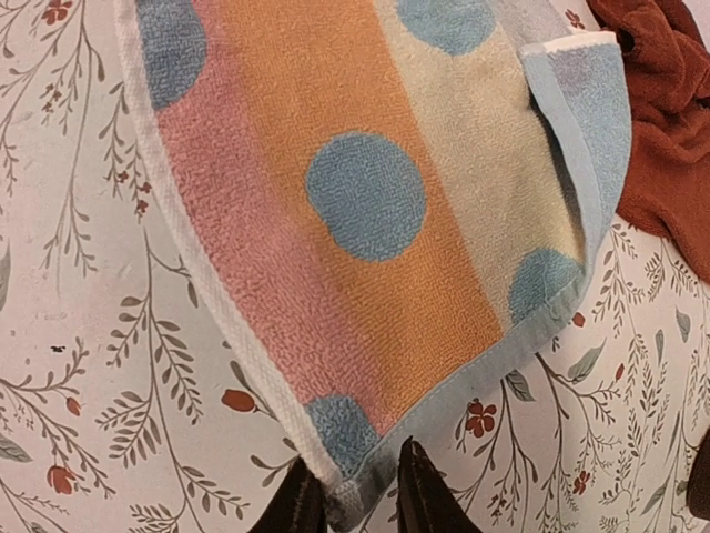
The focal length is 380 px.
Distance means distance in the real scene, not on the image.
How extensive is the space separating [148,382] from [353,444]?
69 mm

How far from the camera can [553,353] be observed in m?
0.151

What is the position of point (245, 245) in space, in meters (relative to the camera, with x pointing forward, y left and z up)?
(0.105, 0.032, 0.005)

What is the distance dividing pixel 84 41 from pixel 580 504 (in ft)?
1.064

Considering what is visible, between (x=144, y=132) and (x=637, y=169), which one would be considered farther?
(x=637, y=169)

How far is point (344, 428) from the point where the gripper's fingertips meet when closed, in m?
0.010

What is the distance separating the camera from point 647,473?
174 millimetres

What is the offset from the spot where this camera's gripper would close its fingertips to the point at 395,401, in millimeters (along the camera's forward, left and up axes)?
(19, -11, 10)

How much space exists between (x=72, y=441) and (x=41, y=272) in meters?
0.060

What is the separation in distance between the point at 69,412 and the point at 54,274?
0.156 feet

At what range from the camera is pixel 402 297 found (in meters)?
0.123

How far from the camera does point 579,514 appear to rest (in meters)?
0.154

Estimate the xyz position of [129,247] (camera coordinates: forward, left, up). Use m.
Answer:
(0.108, 0.074, 0.005)

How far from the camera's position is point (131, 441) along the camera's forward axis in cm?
10.3

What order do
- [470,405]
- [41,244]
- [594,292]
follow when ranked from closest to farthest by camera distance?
[41,244] < [470,405] < [594,292]

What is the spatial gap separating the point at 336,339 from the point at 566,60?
5.72 inches

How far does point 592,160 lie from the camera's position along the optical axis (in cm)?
13.3

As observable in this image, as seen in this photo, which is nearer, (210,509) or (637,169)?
(210,509)

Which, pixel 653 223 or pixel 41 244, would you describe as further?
pixel 653 223

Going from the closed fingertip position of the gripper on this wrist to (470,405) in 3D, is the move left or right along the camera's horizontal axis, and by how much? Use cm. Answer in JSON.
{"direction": "right", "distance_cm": 4.3}

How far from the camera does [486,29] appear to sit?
0.135 metres

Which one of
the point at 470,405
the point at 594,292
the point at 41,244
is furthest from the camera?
the point at 594,292

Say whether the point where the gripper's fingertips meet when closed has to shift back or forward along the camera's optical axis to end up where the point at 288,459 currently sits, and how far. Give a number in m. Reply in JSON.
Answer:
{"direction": "forward", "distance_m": 0.024}

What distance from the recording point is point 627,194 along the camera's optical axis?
162 mm

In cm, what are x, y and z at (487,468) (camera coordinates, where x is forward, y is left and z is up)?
(13.8, -5.6, -8.7)

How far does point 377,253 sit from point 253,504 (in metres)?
0.099

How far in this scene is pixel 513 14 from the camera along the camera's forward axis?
0.464ft
